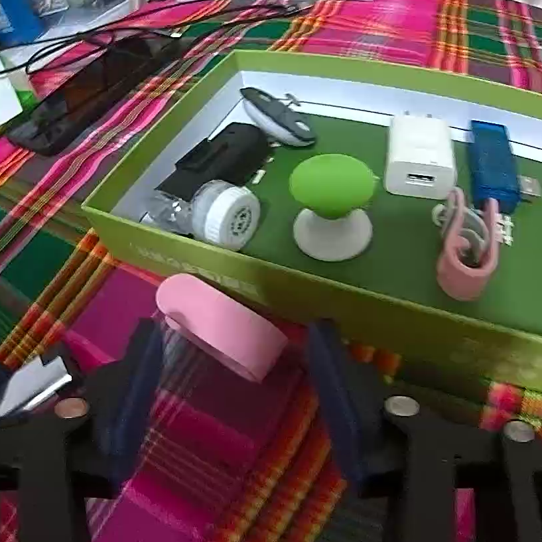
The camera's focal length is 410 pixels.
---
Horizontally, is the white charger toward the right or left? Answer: Right.
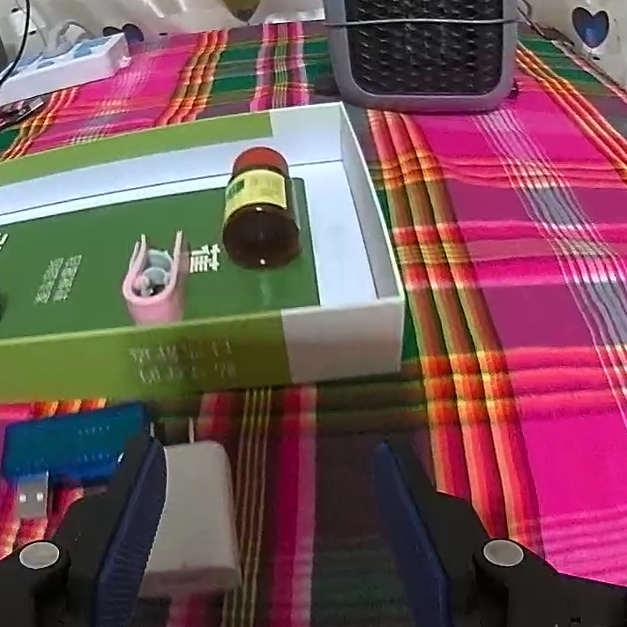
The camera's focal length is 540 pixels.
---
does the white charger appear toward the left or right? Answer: Left.
